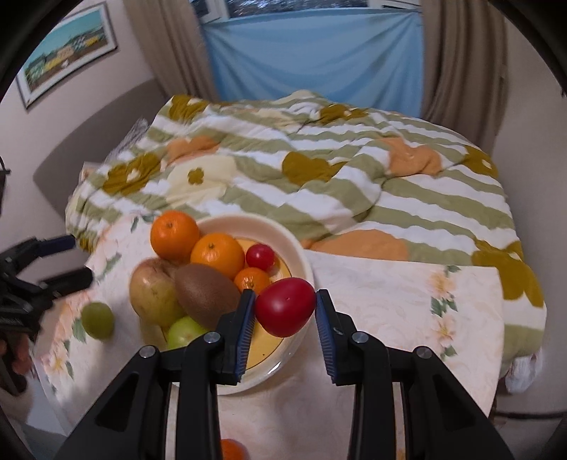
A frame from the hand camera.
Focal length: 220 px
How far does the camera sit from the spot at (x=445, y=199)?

19.5 inches from the camera.

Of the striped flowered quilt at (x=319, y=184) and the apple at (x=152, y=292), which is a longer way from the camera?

The striped flowered quilt is farther.

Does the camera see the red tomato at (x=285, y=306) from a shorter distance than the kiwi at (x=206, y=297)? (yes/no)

Yes.

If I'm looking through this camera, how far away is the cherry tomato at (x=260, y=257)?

That's 8.6 inches.

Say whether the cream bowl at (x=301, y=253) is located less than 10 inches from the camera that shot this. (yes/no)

Yes.

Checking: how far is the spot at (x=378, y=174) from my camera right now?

It's 21.6 inches away.

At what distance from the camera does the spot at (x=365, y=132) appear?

That's 27.5 inches.

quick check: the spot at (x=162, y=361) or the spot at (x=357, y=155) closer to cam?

Going with the spot at (x=162, y=361).

